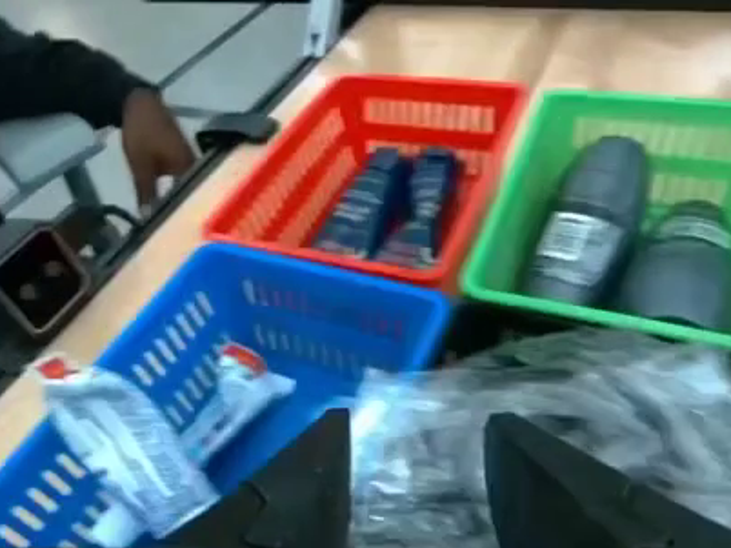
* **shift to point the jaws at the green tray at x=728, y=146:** Right by 6 inches; up by 2 inches
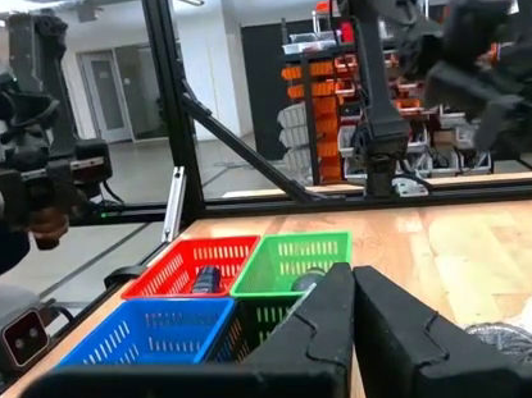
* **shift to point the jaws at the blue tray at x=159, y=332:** Left by 6 inches; down by 8 inches
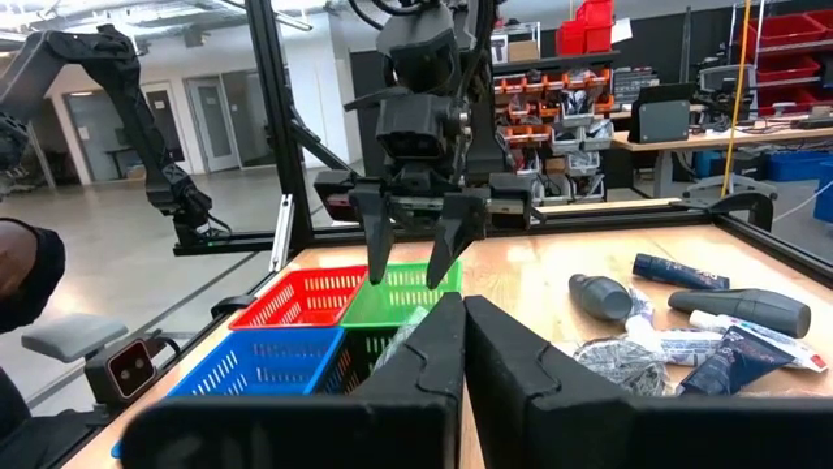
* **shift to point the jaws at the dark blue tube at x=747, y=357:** Right by 10 inches; down by 6 inches
